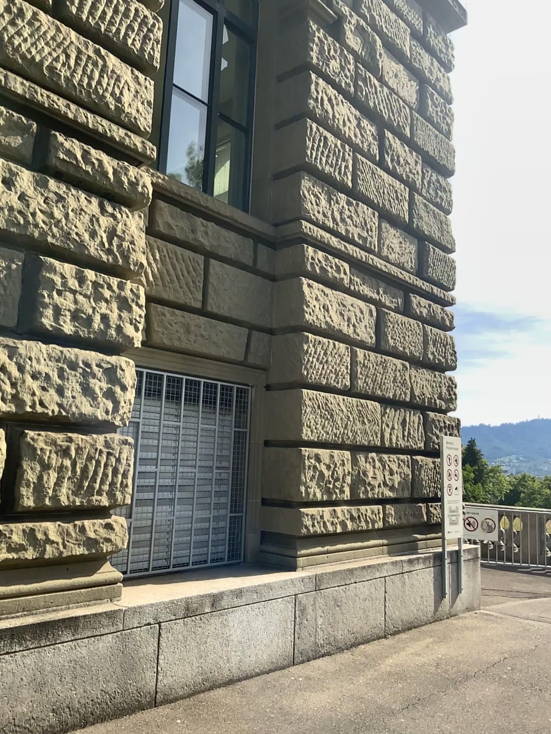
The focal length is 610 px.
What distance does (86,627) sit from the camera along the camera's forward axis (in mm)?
3438

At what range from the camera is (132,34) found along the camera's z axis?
14.0 feet

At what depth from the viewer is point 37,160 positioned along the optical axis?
3646 millimetres

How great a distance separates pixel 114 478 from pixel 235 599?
4.22 feet

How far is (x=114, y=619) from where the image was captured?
357cm

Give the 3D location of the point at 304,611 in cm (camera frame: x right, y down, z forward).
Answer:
(23, 195, 476)

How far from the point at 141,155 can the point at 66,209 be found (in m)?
0.81

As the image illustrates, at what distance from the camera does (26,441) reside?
342 cm

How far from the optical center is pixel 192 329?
4.98 metres

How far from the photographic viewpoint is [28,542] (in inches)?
133

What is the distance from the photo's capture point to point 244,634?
4.30 m

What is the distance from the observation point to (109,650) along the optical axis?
3512 millimetres

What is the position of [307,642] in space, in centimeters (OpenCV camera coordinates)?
(25, 219, 475)

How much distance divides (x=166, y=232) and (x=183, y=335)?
2.66ft

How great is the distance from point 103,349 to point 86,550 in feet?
3.96

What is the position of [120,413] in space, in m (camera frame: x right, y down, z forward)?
(-0.97, 0.34, 3.87)

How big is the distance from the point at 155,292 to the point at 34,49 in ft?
5.62
